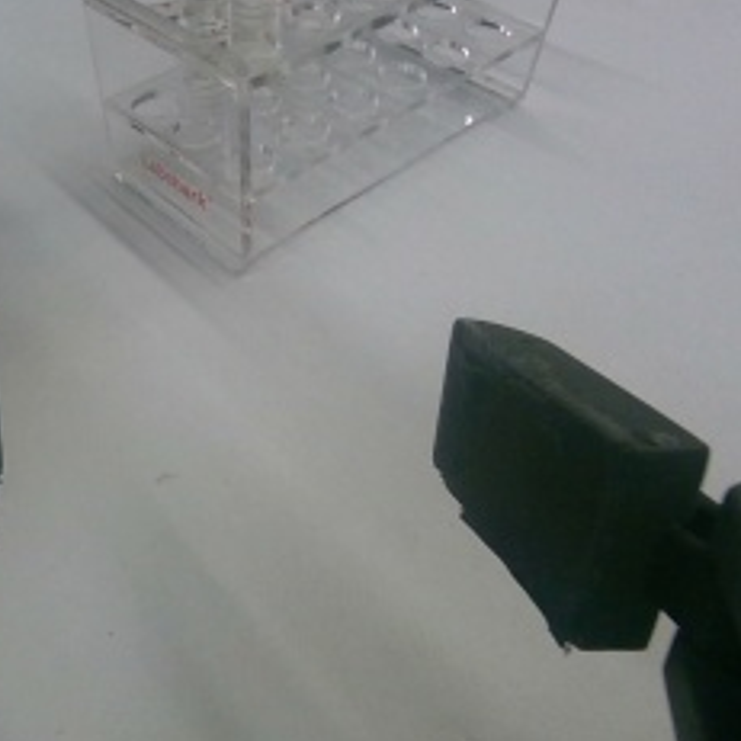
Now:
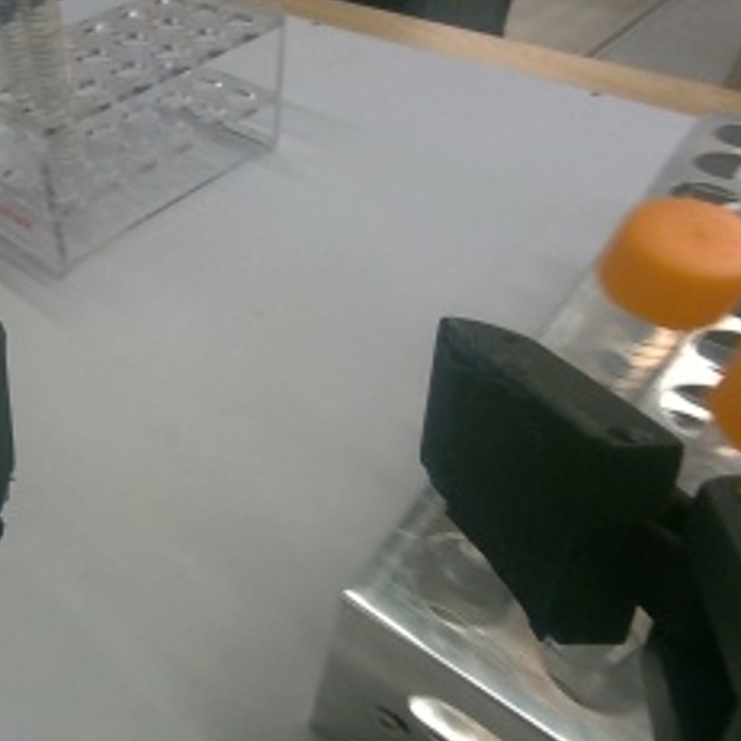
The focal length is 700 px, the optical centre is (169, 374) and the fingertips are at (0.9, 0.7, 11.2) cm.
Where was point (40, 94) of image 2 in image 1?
[237, 21]
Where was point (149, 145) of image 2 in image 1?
[366, 97]
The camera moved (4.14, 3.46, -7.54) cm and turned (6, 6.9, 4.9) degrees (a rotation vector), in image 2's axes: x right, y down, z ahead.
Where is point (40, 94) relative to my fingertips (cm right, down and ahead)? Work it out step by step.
In image 1: (237, 21)
Lens distortion: small
Corrected for the turn = (237, 21) rotated by (-6, -6.9, -4.9) degrees = (125, 108)
Disparity in x = 125 - 40 = 85 px
Pixels from centre = 125 - 169 = -44 px
Depth = (focal length * move right - pixels from centre * move ahead) / disparity = (700 * 4.14 - (-44) * (-7.54)) / 85 = (2898 - 331.76) / 85 = 2566.24 / 85 = 30.2 cm
Right of the camera = (x - centre x) * depth / focal length = (40 - 169) * 30.2 / 700 = -5.6 cm
Down from the camera = (y - centre y) * depth / focal length = (94 - 374) * 30.2 / 700 = -12.1 cm
Offset = (right, down, depth) - fingertips = (-5.6, -12.1, 30.2) - (0.9, 0.7, 11.2) = (-6.5, -12.8, 19.0) cm
Between the fingers? no
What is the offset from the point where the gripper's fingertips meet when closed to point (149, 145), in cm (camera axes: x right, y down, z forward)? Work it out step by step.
In image 1: (366, 97)
Lens distortion: small
Corrected for the turn = (366, 97) rotated by (-6, -6.9, -4.9) degrees = (253, 173)
Disparity in x = 253 - 149 = 104 px
Pixels from centre = 253 - 169 = 84 px
Depth = (focal length * move right - pixels from centre * move ahead) / disparity = (700 * 4.14 - 84 * (-7.54)) / 104 = (2898 - (-633.36)) / 104 = 3531.36 / 104 = 34.0 cm
Right of the camera = (x - centre x) * depth / focal length = (149 - 169) * 34.0 / 700 = -1.0 cm
Down from the camera = (y - centre y) * depth / focal length = (145 - 374) * 34.0 / 700 = -11.1 cm
Offset = (right, down, depth) - fingertips = (-1.0, -11.1, 34.0) - (0.9, 0.7, 11.2) = (-1.9, -11.8, 22.8) cm
Between the fingers? no
